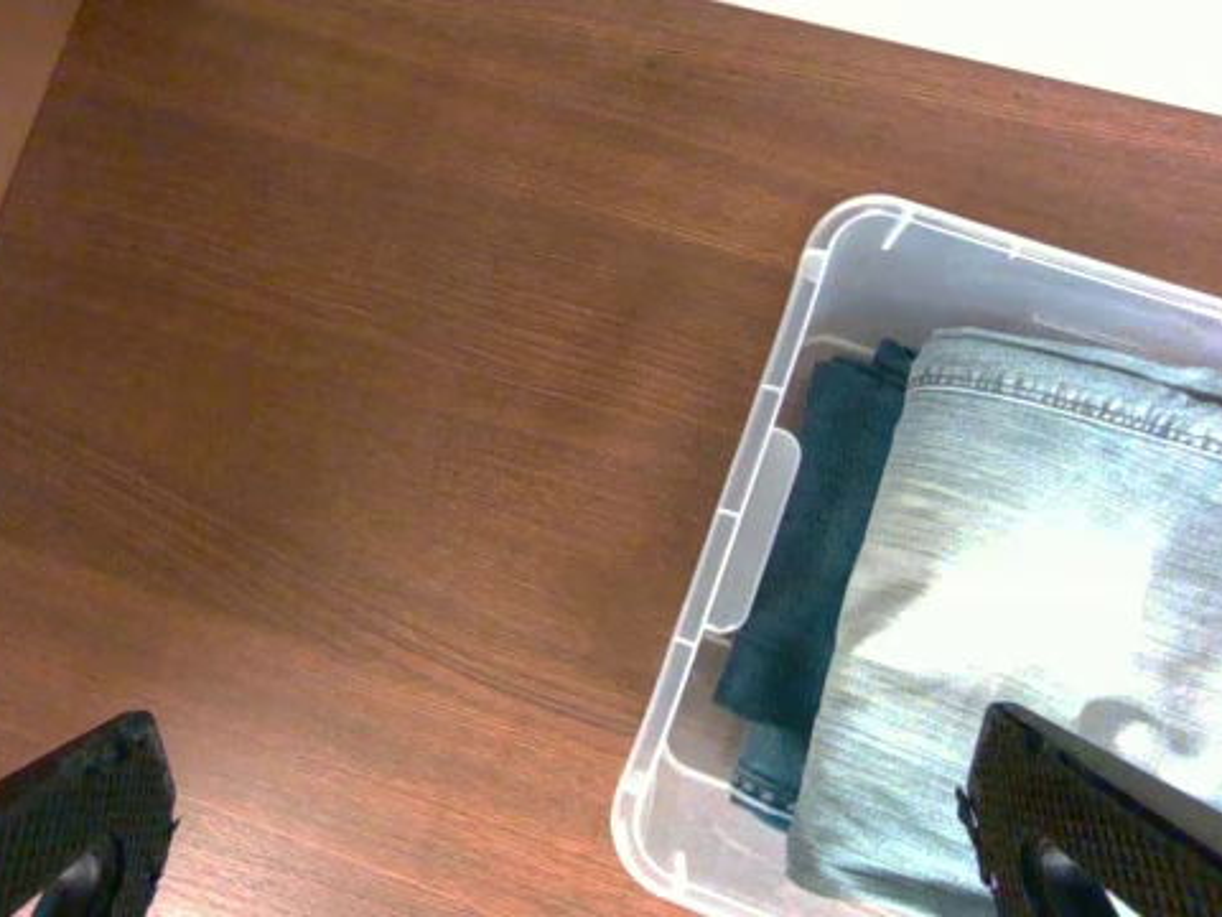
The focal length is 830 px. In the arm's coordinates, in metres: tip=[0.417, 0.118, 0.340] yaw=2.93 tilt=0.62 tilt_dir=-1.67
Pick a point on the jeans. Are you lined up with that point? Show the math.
Jeans: at (1085, 587)
Going straight down, the gripper lands at: (625, 627)
Error right in the image ≈ 0.184 m
Error up in the image ≈ 0.022 m
Image right, in the arm's axes = (cos(yaw), sin(yaw)) = (cos(2.93), sin(2.93)) = (-0.978, 0.210)
Image up, in the arm's axes = (-sin(yaw), cos(yaw)) = (-0.210, -0.978)
Move = error right × image right + error up × image up = 0.184 × (-0.978, 0.210) + 0.022 × (-0.210, -0.978) = (-0.185, 0.017) m
New position = tip + move = (0.417, 0.118) + (-0.185, 0.017) = (0.232, 0.135) m
Length of the move = √((-0.185)² + 0.017²) = 0.186 m
Lined up (within 0.02 m)? 0.186 ≥ 0.02, so no
